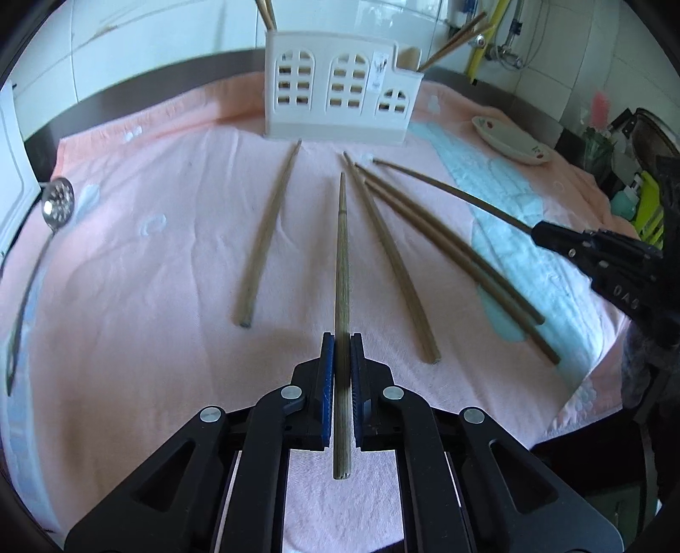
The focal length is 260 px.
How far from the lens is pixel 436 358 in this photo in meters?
0.145

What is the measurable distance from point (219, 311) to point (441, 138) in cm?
41.7

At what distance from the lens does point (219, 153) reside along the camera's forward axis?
0.255 m

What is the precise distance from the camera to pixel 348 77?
0.772 ft

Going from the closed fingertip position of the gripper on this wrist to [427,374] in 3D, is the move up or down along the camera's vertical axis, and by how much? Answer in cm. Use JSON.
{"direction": "down", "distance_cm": 2.3}

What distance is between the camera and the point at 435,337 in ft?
0.504

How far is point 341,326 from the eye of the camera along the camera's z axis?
0.132m

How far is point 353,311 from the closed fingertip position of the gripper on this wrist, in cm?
3.1

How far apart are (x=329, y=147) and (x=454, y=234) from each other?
0.178m

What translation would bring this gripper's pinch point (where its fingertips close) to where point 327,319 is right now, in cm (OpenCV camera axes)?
(-0.8, -0.9, 2.3)

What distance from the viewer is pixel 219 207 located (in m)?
0.200

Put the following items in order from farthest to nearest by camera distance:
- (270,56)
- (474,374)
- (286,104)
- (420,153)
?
(420,153) → (286,104) → (270,56) → (474,374)

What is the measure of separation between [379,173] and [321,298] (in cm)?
16.7

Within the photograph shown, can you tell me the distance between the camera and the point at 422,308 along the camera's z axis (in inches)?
6.50

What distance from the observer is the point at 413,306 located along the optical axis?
0.165 meters

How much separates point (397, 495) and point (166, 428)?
12.4 centimetres

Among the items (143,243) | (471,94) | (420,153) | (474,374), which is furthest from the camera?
(471,94)

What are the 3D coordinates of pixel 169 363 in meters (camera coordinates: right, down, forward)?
(-0.099, 0.050, 0.119)

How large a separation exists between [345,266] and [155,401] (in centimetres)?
14.1

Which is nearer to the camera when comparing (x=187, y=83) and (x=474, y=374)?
(x=474, y=374)

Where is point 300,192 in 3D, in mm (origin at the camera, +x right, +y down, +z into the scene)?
(-37, -74, 224)

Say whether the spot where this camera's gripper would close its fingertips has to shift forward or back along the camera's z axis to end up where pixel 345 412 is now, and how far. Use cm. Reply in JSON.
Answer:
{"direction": "back", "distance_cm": 2.5}

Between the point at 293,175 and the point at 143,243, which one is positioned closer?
the point at 143,243

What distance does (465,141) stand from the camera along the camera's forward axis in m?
0.396

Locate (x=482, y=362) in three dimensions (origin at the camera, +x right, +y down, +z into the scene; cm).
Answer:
(9.0, 5.6, 14.6)

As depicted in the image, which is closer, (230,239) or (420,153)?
(230,239)

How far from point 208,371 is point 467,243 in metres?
0.214
